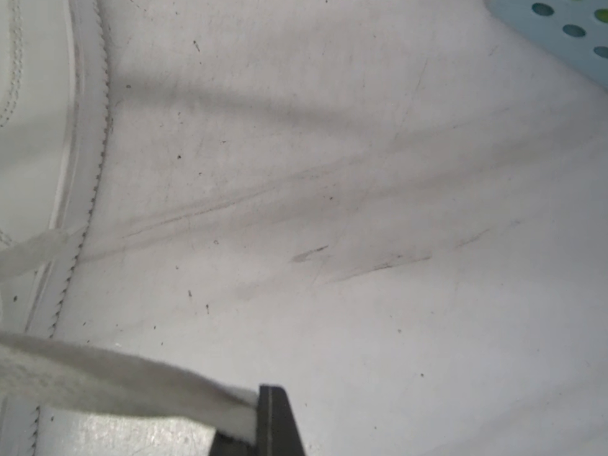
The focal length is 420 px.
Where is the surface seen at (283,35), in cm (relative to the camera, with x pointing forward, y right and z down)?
(17.8, -1.0, -8.1)

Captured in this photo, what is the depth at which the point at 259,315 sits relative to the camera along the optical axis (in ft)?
0.611

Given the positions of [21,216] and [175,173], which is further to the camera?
[175,173]

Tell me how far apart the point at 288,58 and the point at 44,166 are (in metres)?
0.108

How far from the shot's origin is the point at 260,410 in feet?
0.288

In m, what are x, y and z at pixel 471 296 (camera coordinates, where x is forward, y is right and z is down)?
(0.198, 0.072, 0.027)

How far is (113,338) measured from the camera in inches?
7.04

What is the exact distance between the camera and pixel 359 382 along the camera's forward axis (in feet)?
0.637

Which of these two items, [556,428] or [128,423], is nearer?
[128,423]

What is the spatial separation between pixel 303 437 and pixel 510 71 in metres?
0.177

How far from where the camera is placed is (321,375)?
19.2cm

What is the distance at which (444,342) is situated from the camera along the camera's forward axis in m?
0.197

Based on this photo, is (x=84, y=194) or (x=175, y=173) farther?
(x=175, y=173)

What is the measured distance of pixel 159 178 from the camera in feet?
0.576

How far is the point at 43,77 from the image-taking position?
129 mm

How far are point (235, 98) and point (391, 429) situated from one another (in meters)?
0.151

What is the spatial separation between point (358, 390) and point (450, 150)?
0.106 m
